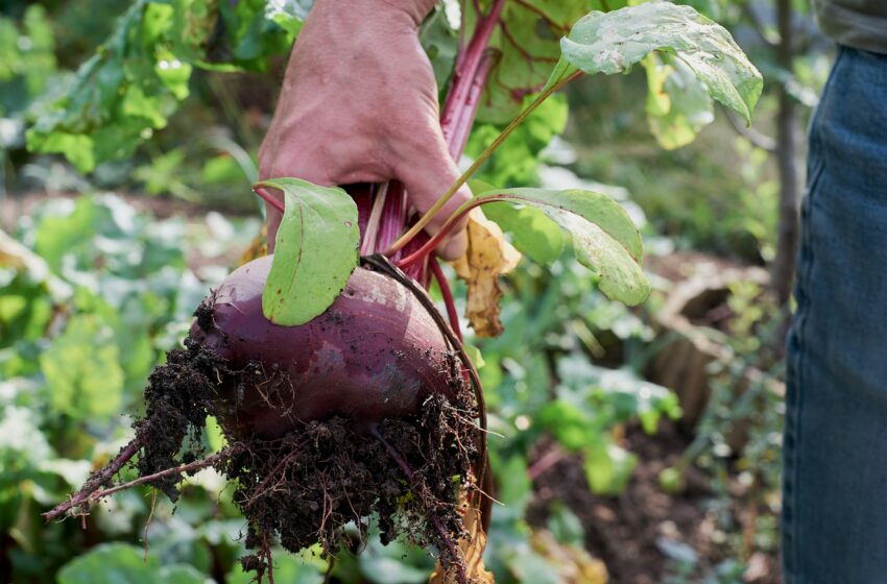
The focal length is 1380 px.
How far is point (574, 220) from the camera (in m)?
0.65
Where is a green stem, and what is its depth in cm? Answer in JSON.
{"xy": [476, 165], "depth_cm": 66.2}
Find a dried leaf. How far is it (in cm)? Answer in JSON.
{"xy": [485, 272], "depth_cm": 77.6}
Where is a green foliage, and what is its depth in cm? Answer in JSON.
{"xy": [592, 237], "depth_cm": 64.5}
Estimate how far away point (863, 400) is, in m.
0.77
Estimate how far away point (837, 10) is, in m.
0.77
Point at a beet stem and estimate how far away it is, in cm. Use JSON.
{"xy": [447, 296], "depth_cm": 76.1}
